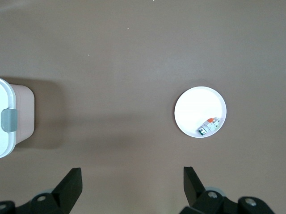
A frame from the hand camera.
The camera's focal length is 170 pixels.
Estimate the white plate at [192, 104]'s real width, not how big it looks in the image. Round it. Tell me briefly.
That'd be about 19cm.
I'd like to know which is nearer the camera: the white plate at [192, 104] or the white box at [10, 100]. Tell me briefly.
The white box is closest.
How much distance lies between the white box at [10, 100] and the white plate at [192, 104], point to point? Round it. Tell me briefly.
About 57cm, straight-line.
